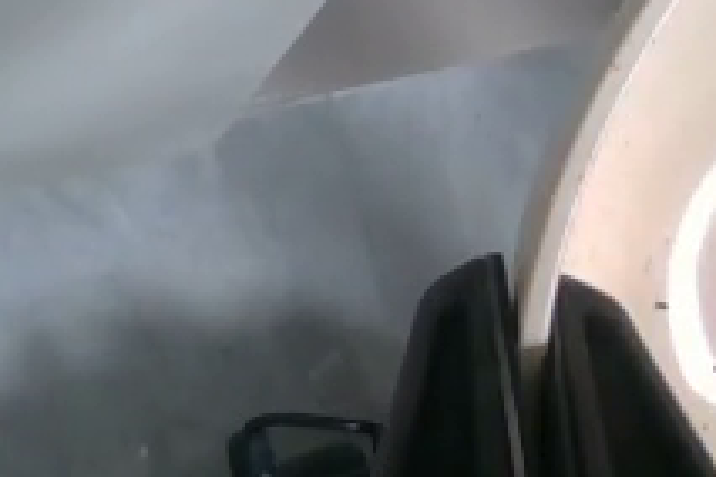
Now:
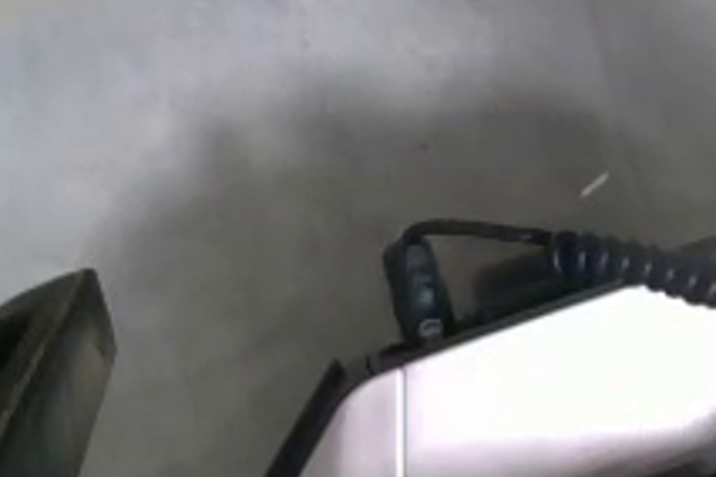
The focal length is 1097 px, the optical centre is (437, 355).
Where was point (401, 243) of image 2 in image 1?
[243, 433]
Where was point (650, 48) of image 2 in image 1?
[417, 273]
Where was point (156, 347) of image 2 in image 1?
out of view
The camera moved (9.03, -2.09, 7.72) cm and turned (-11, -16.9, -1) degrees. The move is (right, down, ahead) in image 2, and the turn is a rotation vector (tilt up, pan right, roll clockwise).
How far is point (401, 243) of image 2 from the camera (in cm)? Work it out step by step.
Same point in image 1: (243, 433)
Lens distortion: small
Without the rotation = (243, 433) rotated by (11, 16.9, 1) degrees = (571, 220)
Shift in x = 571 - 401 = 170 px
Pixels from centre = 571 - 437 = 134 px
Depth = (focal length * move right - pixels from centre * move ahead) / shift = (1097 * 9.03 - 134 * 7.72) / 170 = (9905.91 - 1034.48) / 170 = 8871.43 / 170 = 52.2 cm
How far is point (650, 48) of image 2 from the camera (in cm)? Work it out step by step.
Same point in image 1: (417, 273)
Lens distortion: small
Without the rotation = (417, 273) rotated by (11, 16.9, 1) degrees = (758, 49)
Shift in x = 758 - 650 = 108 px
Pixels from centre = 758 - 437 = 321 px
Depth = (focal length * move right - pixels from centre * move ahead) / shift = (1097 * 9.03 - 321 * 7.72) / 108 = (9905.91 - 2478.12) / 108 = 7427.79 / 108 = 68.8 cm
